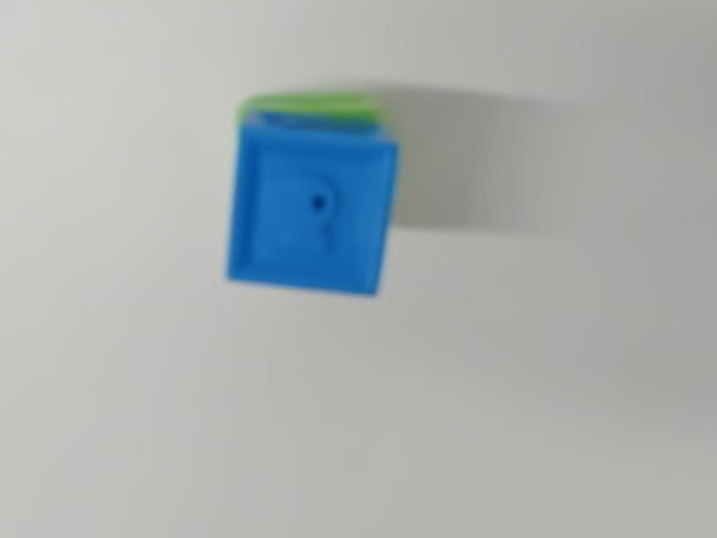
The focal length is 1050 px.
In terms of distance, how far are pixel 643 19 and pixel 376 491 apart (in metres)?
0.24

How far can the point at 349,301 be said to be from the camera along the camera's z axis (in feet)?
1.53

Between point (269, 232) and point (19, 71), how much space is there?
0.16 metres

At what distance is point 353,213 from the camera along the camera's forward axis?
0.36 m

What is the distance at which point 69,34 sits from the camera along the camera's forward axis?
43.9cm

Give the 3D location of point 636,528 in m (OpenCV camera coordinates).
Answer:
(0.131, 0.123, 0.499)

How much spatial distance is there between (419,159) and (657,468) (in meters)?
0.18

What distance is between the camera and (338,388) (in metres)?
0.48

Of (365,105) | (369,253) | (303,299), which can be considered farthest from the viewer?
(303,299)

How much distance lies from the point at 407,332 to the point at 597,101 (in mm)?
127

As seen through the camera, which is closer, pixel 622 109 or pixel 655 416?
pixel 622 109

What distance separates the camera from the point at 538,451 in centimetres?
48.8

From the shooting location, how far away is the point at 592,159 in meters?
0.46

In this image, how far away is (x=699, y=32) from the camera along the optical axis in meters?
0.45

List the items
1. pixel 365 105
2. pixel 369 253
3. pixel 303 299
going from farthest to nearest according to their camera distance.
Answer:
pixel 303 299
pixel 365 105
pixel 369 253

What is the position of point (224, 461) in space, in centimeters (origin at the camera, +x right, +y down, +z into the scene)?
(-6.2, 8.9, 48.3)

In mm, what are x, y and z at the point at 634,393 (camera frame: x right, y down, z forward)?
(125, 57, 483)

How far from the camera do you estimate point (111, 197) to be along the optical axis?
0.45 m

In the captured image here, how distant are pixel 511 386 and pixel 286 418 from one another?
104 mm

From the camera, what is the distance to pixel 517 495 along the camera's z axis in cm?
49.2

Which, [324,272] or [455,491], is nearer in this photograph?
[324,272]

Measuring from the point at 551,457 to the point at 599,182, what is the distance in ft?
0.42
